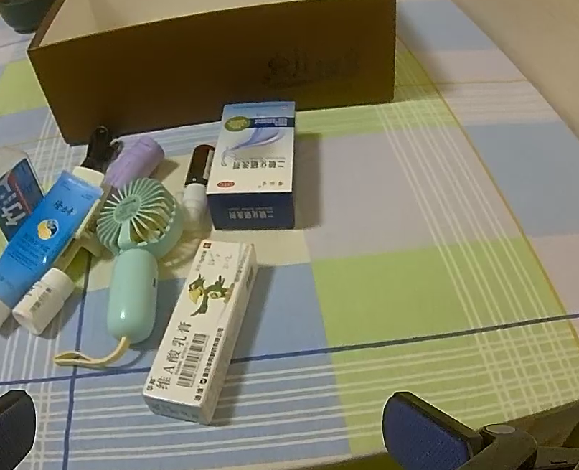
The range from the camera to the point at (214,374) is 0.307 m.
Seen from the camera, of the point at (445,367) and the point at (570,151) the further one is the point at (570,151).
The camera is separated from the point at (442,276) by 0.379 m.
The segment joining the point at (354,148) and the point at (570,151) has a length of 0.213 m.
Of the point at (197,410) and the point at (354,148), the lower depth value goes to the point at (197,410).
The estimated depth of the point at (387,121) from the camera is 0.505 m.
